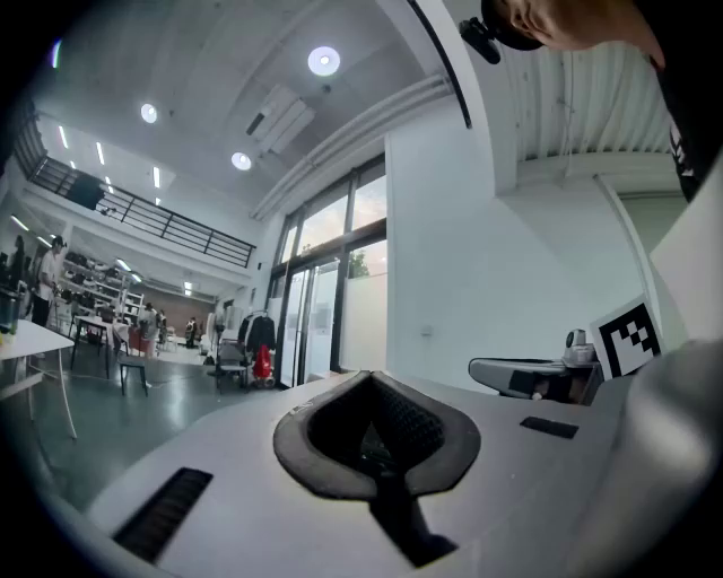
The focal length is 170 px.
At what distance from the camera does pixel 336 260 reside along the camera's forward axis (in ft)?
9.01

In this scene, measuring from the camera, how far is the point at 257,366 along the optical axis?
2.52 metres

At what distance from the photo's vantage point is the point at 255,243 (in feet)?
15.76

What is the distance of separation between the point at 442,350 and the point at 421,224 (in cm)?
119.6

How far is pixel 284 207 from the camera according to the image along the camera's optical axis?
14.102ft

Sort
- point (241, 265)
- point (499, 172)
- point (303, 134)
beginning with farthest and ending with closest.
point (241, 265) → point (303, 134) → point (499, 172)

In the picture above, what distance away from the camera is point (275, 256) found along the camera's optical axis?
167.29 inches

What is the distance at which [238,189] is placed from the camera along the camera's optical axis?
416.6 centimetres

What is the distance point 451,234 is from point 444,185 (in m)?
0.61

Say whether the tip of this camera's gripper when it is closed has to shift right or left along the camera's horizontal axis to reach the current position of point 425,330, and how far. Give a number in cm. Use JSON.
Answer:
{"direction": "right", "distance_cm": 48.3}

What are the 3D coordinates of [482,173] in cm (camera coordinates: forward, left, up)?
(133.9, -115.9, 111.7)

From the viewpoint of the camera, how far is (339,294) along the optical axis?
2449 millimetres

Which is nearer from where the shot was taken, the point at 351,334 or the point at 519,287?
the point at 519,287

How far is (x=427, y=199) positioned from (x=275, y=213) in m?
4.46

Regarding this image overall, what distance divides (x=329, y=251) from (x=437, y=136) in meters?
2.36

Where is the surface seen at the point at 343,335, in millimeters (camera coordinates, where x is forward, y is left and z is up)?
(2275, 303, -691)

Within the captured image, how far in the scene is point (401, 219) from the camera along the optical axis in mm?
1794

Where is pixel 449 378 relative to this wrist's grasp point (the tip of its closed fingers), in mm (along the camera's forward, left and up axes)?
(1046, -628, -669)

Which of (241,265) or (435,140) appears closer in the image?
(435,140)

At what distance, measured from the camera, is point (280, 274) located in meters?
3.81

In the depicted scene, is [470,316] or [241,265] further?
[241,265]

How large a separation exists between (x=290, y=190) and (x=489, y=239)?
4673 millimetres

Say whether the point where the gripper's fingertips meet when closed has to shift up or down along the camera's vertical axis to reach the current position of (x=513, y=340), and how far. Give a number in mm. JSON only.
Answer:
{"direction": "down", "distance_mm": 338}

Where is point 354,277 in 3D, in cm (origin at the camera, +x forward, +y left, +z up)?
(245.1, 17.4, 11.6)

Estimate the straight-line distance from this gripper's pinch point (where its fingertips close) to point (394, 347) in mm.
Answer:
1462

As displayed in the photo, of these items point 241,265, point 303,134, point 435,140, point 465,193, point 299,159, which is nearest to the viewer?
point 465,193

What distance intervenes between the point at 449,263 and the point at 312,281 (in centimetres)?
228.7
